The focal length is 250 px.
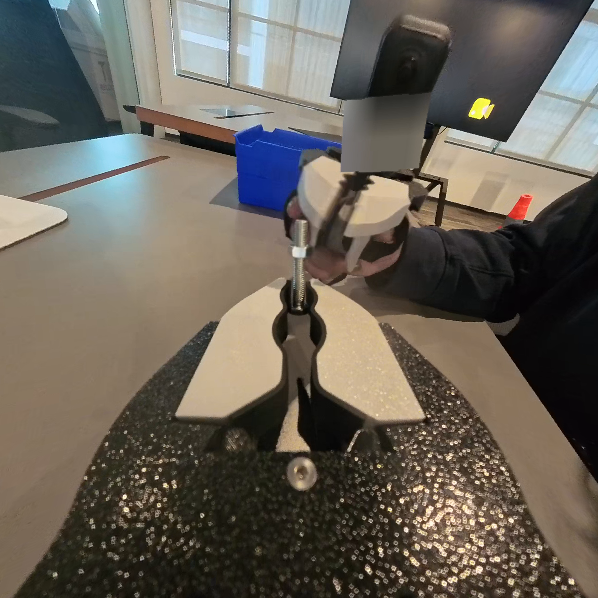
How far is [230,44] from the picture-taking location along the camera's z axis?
3112 millimetres

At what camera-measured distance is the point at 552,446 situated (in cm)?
19.2

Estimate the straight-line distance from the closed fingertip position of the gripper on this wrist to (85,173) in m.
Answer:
0.49

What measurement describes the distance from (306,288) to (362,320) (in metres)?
0.04

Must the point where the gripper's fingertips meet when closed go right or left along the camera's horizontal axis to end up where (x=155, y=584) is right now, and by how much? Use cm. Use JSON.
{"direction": "left", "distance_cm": 2.1}

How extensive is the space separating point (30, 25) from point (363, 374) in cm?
148.2

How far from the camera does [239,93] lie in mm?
3314

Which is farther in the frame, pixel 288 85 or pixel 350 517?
pixel 288 85

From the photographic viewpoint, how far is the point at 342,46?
6.732 ft

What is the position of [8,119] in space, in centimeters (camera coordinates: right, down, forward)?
(-67.5, -41.8, 58.4)

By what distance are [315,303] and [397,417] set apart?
0.06 metres

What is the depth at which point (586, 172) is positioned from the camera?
132.87 inches

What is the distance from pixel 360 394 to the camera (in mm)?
69

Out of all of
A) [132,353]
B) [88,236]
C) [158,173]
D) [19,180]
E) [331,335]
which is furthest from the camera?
[158,173]

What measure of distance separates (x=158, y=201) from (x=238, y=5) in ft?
13.58

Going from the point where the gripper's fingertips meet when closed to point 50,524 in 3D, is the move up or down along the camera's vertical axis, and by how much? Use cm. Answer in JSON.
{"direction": "down", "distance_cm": 11.0}

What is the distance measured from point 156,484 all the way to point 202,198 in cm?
46.1

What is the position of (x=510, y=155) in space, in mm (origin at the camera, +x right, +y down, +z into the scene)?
(2849, -1935, 3377)

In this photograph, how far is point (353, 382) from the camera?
0.239ft

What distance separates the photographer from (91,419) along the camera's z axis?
147 millimetres

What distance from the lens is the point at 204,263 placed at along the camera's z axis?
289mm

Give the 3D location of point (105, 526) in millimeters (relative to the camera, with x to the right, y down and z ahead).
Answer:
(-35, 41, 45)

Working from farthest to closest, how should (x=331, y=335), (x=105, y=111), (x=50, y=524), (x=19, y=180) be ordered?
(x=105, y=111) → (x=19, y=180) → (x=50, y=524) → (x=331, y=335)

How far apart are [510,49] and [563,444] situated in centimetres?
302.8

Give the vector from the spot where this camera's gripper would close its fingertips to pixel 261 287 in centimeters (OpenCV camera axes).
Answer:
(-4.2, -0.4, 13.1)

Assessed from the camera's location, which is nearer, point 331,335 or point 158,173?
point 331,335

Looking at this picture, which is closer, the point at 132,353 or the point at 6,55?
the point at 132,353
